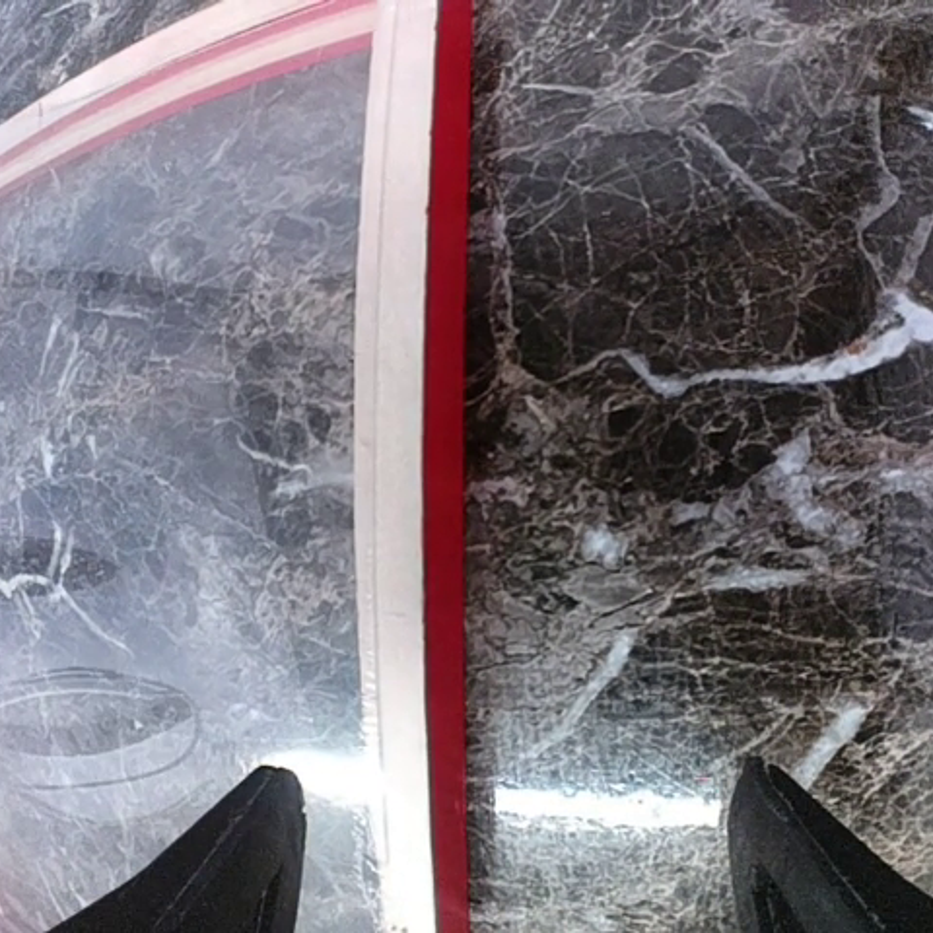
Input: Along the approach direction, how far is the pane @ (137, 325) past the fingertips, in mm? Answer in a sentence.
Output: The axial distance from the jaws to the pane @ (137, 325) is 119 mm.
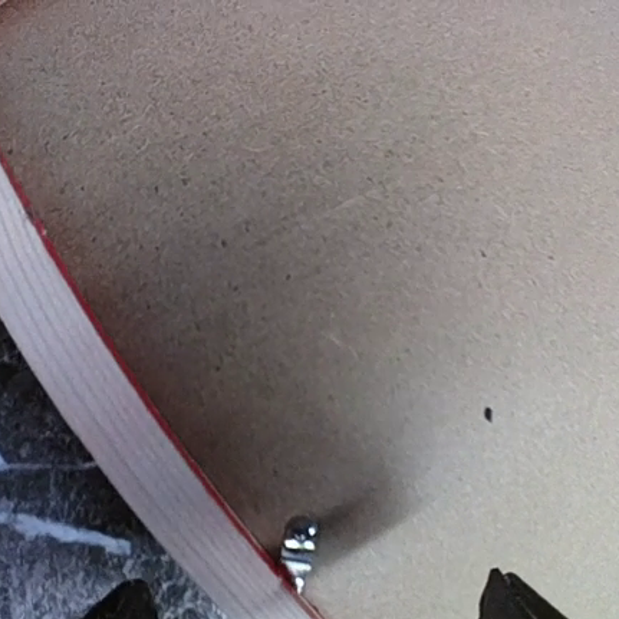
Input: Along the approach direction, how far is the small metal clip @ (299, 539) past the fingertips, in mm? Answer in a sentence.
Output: The axial distance from the jaws to the small metal clip @ (299, 539) is 22 mm.
